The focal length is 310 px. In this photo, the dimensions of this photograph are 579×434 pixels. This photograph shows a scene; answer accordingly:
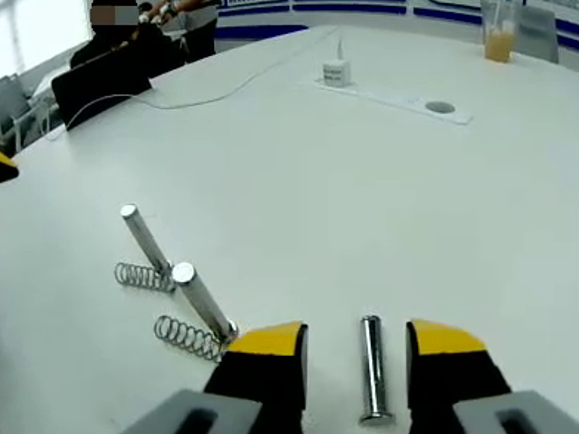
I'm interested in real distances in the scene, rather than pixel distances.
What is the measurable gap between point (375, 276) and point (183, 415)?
15.0 centimetres

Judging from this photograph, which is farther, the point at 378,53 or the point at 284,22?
the point at 284,22

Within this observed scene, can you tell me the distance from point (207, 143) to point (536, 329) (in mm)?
364

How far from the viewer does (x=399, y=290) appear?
0.576 feet

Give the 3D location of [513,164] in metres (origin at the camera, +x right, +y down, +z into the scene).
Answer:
(0.217, -0.047, 0.244)

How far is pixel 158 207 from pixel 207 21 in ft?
8.509

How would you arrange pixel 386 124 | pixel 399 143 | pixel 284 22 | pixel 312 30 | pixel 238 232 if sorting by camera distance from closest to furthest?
pixel 238 232 < pixel 399 143 < pixel 386 124 < pixel 312 30 < pixel 284 22

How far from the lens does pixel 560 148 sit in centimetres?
25.2

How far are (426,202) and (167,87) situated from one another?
598 mm

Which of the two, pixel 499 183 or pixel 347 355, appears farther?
pixel 499 183

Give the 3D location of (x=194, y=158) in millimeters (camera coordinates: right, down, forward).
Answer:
(-109, -62, 335)

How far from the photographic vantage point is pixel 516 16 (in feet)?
1.478

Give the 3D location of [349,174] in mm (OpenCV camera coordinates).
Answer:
(53, -37, 270)

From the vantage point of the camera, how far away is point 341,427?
0.403 ft

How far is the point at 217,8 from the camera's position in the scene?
3243 millimetres

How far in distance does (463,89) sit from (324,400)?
1.551 feet

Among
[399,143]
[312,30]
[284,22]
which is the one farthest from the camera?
[284,22]

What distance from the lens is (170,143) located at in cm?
37.7

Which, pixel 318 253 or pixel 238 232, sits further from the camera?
pixel 238 232

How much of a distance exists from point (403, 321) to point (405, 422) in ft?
0.197

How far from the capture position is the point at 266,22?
111.24 inches

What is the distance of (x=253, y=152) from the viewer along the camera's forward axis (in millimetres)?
325

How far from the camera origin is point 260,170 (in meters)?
0.297
